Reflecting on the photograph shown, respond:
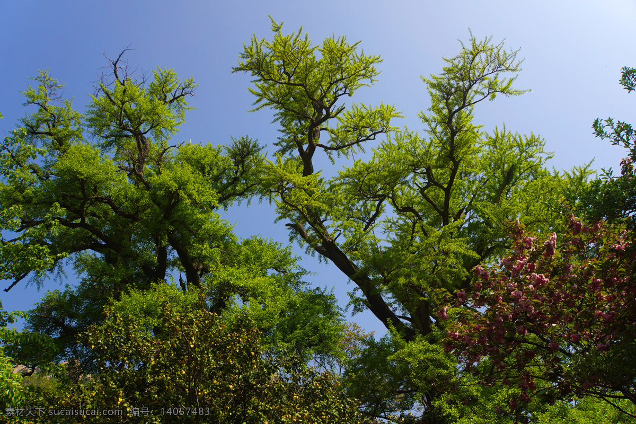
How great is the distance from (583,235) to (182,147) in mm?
17858

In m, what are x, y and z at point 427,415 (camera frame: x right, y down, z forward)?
(2.56, 4.74, 9.22)

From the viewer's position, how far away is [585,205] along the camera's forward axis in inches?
208

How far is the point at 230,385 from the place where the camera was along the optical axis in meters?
6.38

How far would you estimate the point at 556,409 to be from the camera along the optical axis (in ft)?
26.0

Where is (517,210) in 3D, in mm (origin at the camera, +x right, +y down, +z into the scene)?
(6079, -40, 12047)

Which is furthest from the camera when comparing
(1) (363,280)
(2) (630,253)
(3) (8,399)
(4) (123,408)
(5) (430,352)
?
(1) (363,280)

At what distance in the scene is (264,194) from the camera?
1827 cm

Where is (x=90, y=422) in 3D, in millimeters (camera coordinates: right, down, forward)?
(-3370, 3118, 5867)

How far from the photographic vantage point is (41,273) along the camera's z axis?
29.4 feet

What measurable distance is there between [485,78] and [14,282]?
17.4 meters

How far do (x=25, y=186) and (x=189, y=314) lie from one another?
12907 millimetres

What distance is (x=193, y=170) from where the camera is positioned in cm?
1784

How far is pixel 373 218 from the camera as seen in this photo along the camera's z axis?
16.9 meters

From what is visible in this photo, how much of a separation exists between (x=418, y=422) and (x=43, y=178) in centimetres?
1740

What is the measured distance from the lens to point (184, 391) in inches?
258

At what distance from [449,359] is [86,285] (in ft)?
46.2

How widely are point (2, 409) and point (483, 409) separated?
33.6ft

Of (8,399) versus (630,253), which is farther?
(8,399)

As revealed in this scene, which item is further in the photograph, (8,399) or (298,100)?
(298,100)

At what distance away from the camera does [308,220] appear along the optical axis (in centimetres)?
1428

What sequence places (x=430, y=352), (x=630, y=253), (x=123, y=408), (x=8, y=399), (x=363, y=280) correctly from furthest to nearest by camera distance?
(x=363, y=280)
(x=430, y=352)
(x=8, y=399)
(x=123, y=408)
(x=630, y=253)

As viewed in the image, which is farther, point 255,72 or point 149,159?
point 149,159
